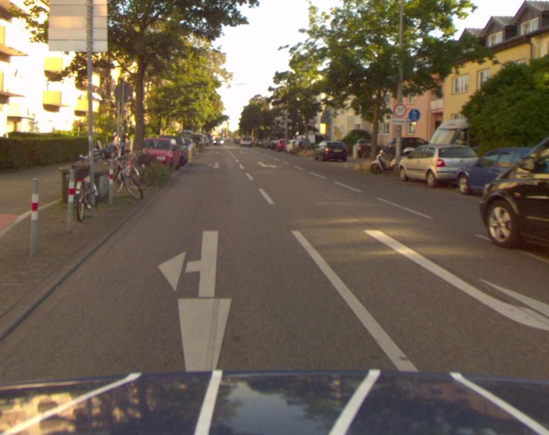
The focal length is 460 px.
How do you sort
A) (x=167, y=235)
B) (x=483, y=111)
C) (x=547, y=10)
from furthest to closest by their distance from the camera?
(x=547, y=10), (x=483, y=111), (x=167, y=235)

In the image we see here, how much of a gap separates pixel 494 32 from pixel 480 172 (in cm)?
2542

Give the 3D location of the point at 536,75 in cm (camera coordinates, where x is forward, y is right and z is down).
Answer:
(1851, 990, -549)

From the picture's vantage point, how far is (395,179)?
67.2 ft

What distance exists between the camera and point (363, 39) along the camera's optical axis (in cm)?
2091

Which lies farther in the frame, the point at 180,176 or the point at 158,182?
the point at 180,176

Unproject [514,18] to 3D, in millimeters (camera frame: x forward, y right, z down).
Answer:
(33097, 16639, -14072)

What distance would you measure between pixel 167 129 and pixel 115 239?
49.5m

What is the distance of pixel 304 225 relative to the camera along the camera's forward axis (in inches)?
347

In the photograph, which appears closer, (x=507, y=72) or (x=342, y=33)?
(x=507, y=72)

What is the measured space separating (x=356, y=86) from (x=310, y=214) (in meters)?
13.7

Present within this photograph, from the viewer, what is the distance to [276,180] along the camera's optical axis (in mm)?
17216

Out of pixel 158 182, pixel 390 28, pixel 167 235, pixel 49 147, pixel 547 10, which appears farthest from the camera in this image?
pixel 547 10

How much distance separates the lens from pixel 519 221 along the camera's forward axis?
6622 mm

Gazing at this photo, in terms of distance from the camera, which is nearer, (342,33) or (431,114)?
(342,33)

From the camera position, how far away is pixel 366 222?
9.34 m

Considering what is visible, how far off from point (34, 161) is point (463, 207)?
13.9 metres

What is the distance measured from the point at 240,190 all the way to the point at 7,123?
2257cm

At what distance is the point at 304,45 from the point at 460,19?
7.77m

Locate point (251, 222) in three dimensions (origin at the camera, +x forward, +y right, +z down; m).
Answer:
(8.92, -0.49, 0.06)

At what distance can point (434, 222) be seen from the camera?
390 inches

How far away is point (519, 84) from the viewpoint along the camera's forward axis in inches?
762

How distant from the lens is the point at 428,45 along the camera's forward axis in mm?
21085
